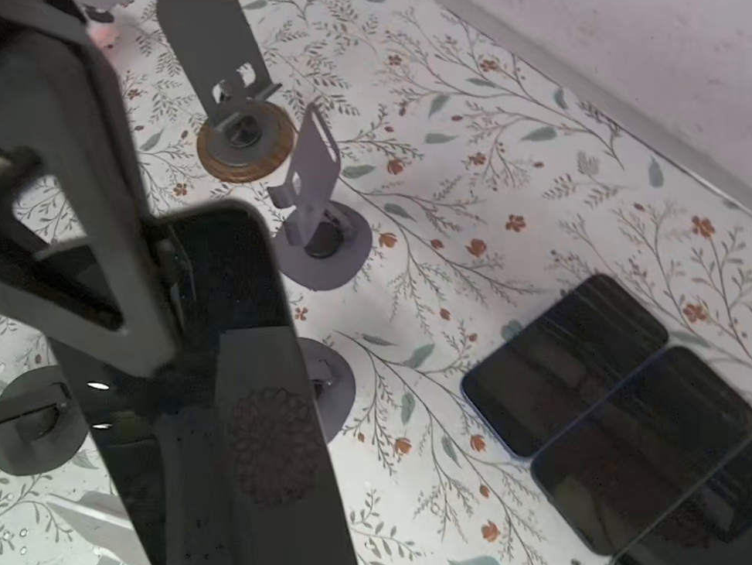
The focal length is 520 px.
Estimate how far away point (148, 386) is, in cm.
15.9
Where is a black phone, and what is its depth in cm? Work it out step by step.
Pixel: (597, 334)
Endpoints: (487, 423), (638, 303)
Size in pixels = √((638 - 487)² + (423 - 303)²) = 193 px
Real size ≈ 14.5 cm
Distance = focal length · real size / size in pixels = 520 · 14.5 / 193 = 39.1 cm
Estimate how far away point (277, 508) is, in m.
0.17
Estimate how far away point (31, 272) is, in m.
0.14
